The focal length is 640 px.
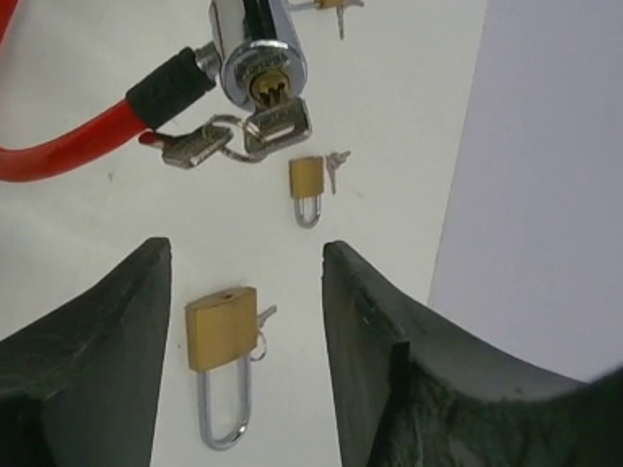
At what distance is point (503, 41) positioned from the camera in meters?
0.807

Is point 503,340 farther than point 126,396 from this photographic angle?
Yes

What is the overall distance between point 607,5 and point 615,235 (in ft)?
0.924

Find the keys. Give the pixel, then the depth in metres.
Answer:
(251,130), 0.170 metres

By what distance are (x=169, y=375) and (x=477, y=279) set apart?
408 millimetres

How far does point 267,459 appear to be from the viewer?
515 mm

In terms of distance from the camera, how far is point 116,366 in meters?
0.088

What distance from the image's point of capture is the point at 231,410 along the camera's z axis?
1.556 ft

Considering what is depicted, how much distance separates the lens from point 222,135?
0.176 metres

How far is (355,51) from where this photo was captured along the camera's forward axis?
22.79 inches

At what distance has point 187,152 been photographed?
17.9cm

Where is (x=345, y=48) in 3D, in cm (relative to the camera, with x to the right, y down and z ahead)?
(3.0, -16.7, 56.5)

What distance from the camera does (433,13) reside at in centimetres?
70.6

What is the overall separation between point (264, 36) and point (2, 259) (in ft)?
0.703

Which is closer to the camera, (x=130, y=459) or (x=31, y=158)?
(x=130, y=459)

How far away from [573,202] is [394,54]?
245 millimetres

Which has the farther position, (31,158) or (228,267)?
(228,267)

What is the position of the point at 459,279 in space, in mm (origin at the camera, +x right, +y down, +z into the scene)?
(162, 49, 730)
